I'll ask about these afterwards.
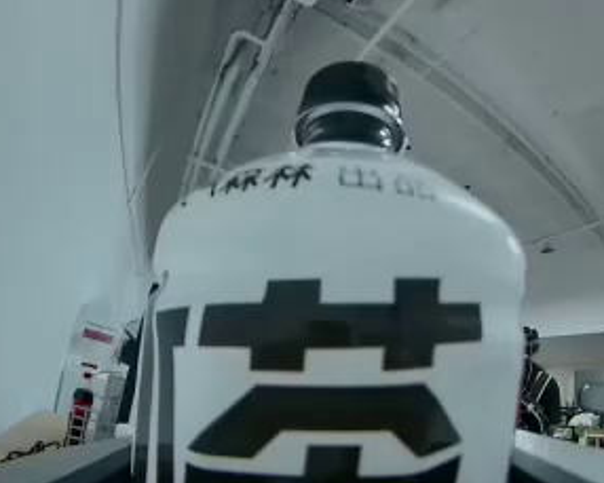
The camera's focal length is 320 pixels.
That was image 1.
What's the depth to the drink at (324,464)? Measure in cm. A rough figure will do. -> 6
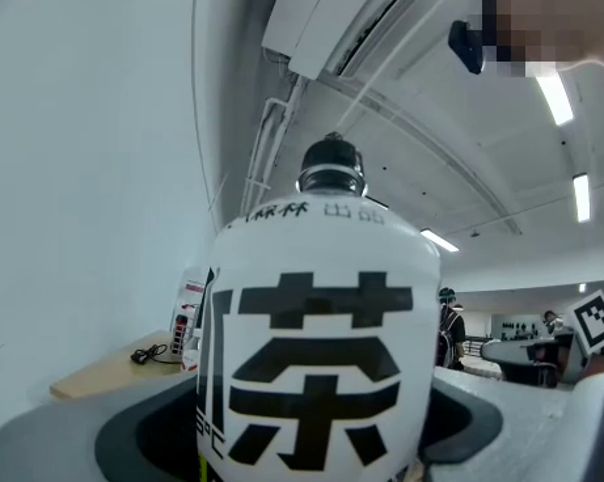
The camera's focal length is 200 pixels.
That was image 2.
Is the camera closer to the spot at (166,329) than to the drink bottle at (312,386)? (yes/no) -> No.
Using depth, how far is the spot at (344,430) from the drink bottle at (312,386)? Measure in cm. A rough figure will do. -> 2
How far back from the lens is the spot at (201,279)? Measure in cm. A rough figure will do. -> 200
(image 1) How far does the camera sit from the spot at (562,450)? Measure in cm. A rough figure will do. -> 8
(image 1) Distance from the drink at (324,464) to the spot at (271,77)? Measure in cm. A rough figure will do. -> 335
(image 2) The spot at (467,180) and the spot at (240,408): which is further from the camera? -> spot at (467,180)
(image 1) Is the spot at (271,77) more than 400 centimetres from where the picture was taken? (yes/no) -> No.
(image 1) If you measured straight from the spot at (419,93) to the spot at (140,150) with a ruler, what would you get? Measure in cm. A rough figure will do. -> 242
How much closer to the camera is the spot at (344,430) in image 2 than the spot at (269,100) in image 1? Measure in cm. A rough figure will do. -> 319
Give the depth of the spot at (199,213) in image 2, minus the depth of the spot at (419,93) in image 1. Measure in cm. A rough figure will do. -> -67
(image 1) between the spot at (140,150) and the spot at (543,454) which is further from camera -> spot at (140,150)
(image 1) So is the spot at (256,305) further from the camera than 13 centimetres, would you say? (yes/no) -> No.
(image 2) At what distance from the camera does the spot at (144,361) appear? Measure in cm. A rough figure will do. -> 58
